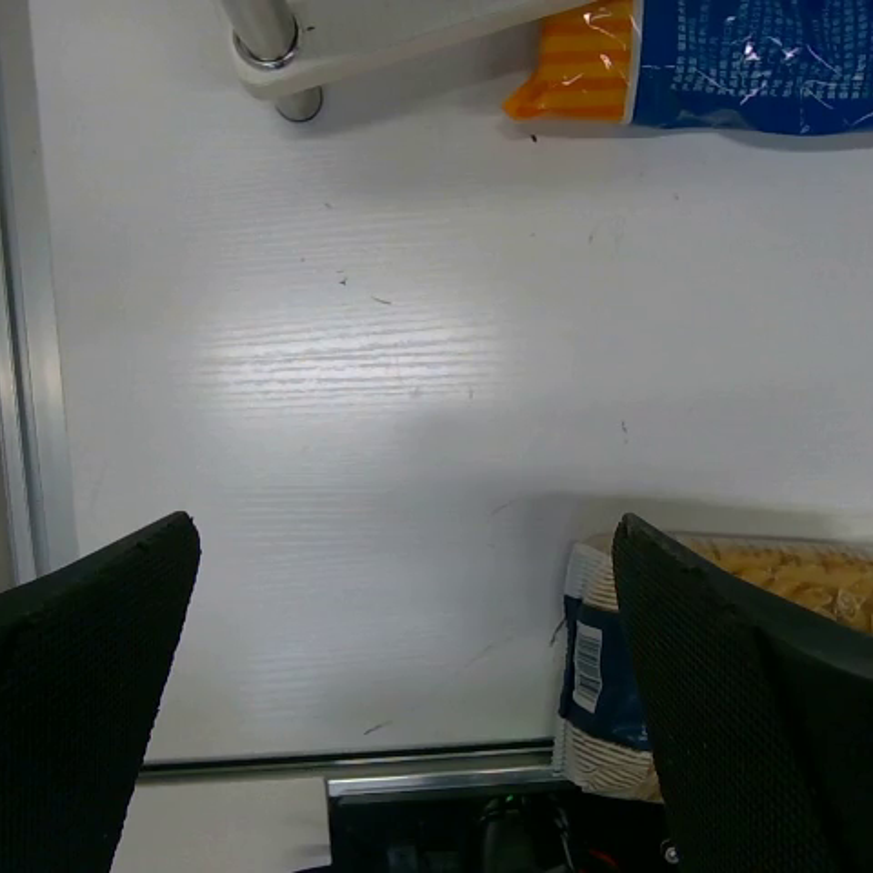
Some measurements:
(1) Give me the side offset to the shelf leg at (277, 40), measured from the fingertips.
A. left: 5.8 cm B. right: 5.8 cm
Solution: A
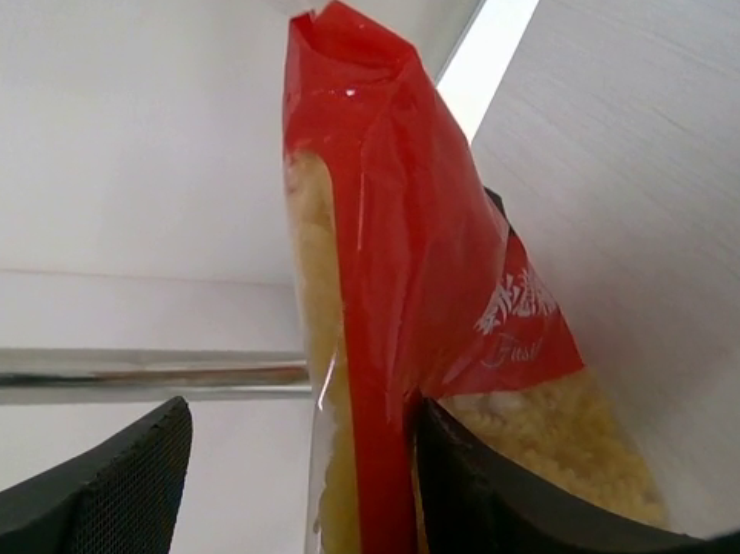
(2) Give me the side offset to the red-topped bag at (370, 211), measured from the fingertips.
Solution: Right: 1.5 cm
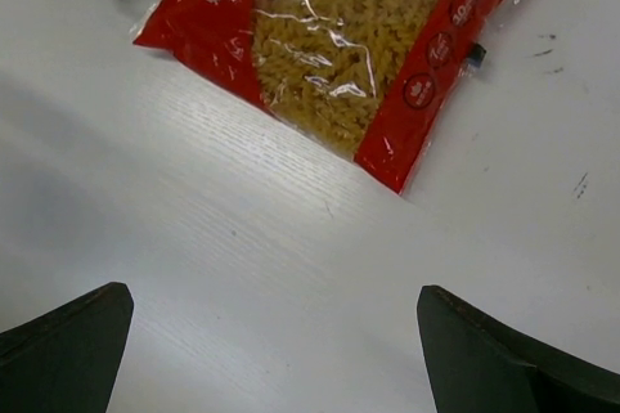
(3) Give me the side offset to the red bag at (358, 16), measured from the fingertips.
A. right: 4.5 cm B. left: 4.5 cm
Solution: A
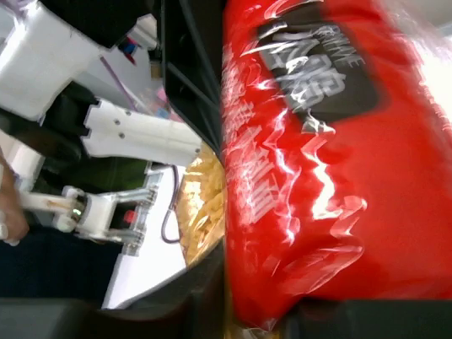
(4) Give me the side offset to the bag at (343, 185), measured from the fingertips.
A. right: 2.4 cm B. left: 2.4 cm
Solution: A
